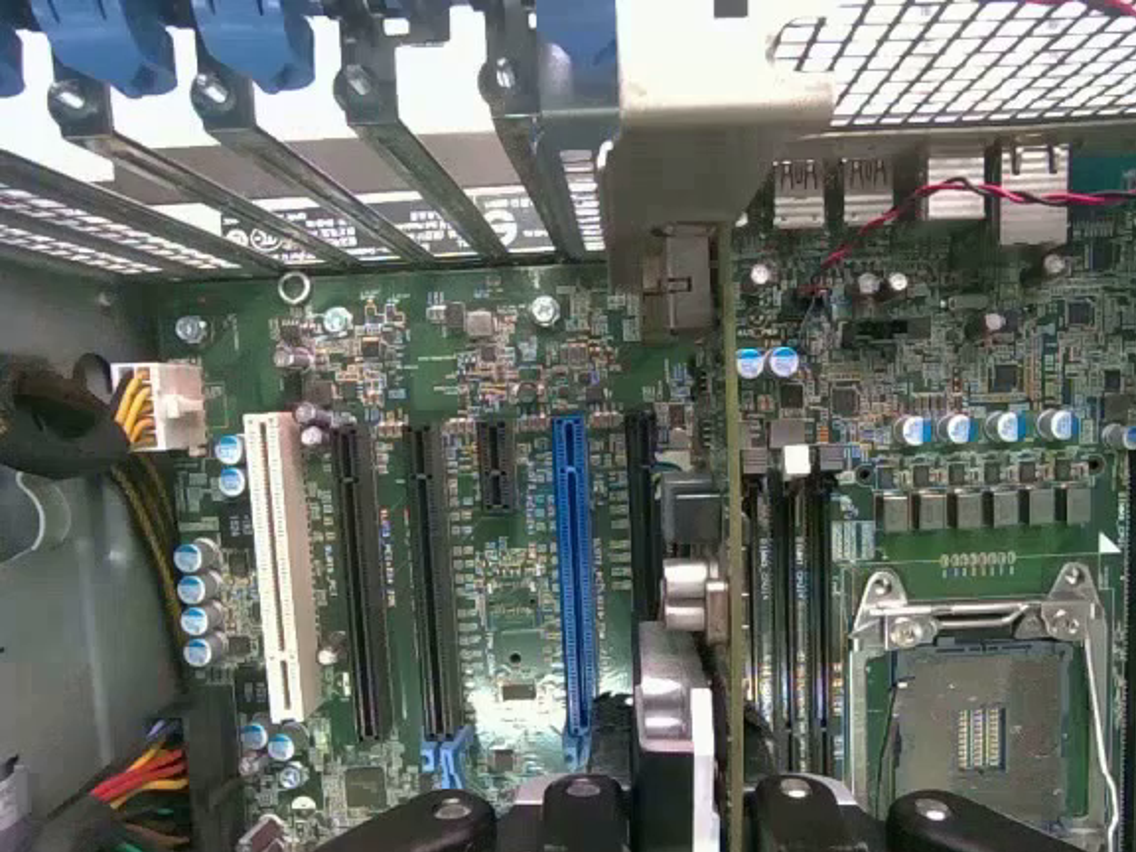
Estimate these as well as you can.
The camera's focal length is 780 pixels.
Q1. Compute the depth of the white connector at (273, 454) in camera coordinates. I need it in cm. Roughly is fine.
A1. About 21 centimeters

